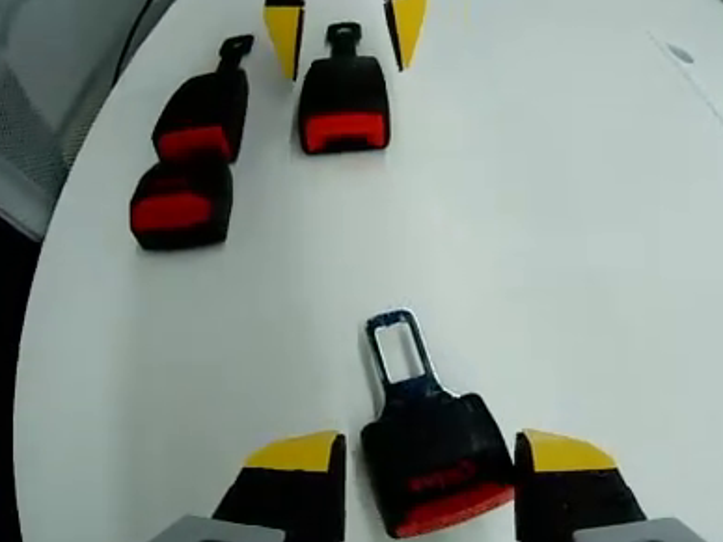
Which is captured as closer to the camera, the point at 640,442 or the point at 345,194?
the point at 640,442

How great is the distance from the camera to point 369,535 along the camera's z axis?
0.410 ft

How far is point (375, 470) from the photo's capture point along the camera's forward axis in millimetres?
123

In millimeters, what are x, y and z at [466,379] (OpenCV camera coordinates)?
(43, 45, 155)

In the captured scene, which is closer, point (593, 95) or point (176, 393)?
point (176, 393)

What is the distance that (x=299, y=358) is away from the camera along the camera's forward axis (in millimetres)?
161

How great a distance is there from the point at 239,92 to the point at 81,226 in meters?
0.128

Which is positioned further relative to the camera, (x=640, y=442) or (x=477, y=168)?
(x=477, y=168)

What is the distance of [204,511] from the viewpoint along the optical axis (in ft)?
0.423

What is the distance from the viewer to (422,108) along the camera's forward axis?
0.238m

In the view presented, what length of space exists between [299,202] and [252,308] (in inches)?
2.43

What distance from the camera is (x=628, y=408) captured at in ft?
0.467

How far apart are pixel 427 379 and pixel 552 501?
0.078 m

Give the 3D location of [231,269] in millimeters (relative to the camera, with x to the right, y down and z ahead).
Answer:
(-62, -1, 182)

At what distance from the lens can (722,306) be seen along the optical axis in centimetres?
16.5

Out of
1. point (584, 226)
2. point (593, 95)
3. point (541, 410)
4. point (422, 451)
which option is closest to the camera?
point (422, 451)

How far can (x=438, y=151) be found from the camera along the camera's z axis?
0.716 feet

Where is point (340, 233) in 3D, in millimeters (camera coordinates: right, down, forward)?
(-10, -18, 191)

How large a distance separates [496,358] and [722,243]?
0.659 ft

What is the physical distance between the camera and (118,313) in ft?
0.562

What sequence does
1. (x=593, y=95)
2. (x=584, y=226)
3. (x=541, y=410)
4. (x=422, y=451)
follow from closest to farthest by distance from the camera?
1. (x=422, y=451)
2. (x=541, y=410)
3. (x=584, y=226)
4. (x=593, y=95)

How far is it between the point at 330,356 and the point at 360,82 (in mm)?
145

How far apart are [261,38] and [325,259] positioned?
0.232 meters
